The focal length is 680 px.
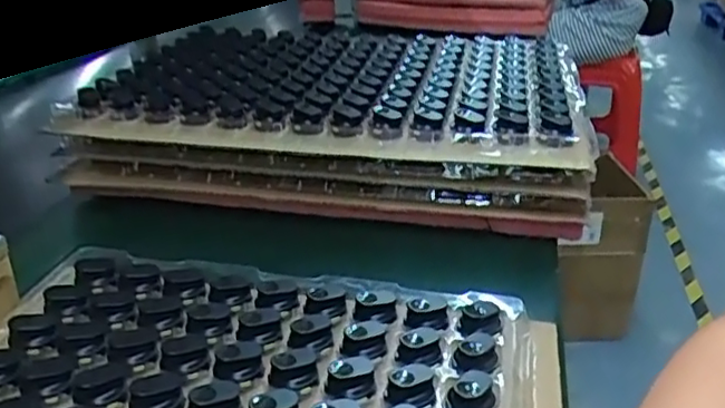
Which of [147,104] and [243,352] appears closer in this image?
[243,352]

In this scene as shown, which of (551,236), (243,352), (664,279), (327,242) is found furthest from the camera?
(664,279)

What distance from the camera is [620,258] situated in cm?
144.2

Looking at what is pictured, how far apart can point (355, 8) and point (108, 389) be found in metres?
0.90

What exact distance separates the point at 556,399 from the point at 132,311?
291 millimetres

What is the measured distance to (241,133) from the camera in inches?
23.77

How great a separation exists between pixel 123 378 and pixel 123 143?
0.903 ft

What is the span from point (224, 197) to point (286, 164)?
0.07m

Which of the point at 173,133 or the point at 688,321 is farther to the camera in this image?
the point at 688,321

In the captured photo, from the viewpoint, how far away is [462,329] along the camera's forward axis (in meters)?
0.46

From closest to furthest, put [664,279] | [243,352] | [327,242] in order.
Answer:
[243,352] < [327,242] < [664,279]

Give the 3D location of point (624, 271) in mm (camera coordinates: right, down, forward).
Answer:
(559, 144, 1451)

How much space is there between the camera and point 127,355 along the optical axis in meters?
0.43

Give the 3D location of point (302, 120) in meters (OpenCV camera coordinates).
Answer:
(-0.053, -0.074, 0.603)

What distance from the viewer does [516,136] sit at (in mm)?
569

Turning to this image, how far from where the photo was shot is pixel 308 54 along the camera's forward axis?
75.9 cm

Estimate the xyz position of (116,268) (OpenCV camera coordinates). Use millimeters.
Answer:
(-187, 49, 515)

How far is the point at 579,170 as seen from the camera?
54.8cm

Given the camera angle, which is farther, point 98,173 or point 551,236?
point 98,173

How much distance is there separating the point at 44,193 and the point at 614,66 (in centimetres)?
169.7

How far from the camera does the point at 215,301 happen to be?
0.48 metres

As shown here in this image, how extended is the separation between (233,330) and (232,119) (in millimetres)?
213

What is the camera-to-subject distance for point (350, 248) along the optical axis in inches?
25.19
